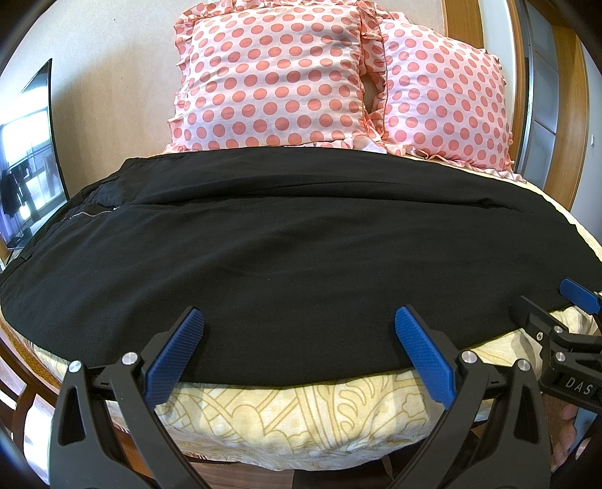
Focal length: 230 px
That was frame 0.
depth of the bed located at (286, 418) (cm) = 7
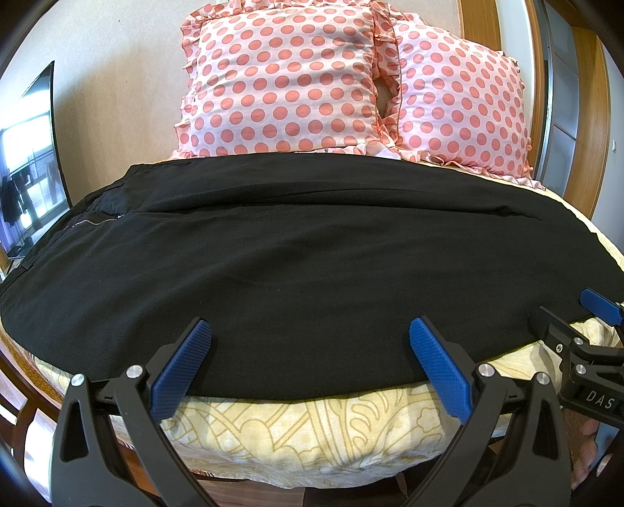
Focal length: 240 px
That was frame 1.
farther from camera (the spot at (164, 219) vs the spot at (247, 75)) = spot at (247, 75)
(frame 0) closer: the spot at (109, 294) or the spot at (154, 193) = spot at (109, 294)
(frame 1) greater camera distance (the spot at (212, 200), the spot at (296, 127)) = spot at (296, 127)
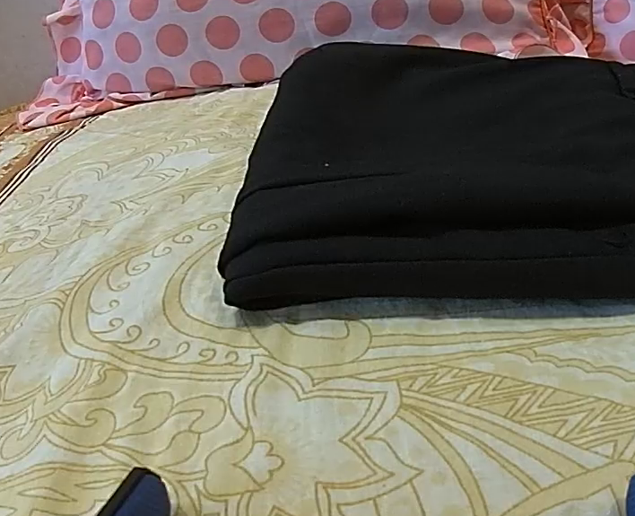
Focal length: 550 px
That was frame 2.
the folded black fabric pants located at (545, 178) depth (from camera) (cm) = 16
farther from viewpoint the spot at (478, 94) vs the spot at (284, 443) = spot at (478, 94)
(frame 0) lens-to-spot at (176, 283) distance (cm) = 12
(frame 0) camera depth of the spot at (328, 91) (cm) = 40
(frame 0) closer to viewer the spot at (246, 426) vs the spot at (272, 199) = spot at (246, 426)
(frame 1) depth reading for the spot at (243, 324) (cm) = 12
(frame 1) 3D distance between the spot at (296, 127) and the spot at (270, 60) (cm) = 17
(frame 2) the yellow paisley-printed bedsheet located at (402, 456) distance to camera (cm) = 12
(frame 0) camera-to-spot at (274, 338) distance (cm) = 10
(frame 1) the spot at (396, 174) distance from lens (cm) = 27
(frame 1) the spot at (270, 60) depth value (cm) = 36
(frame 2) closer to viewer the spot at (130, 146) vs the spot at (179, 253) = spot at (179, 253)
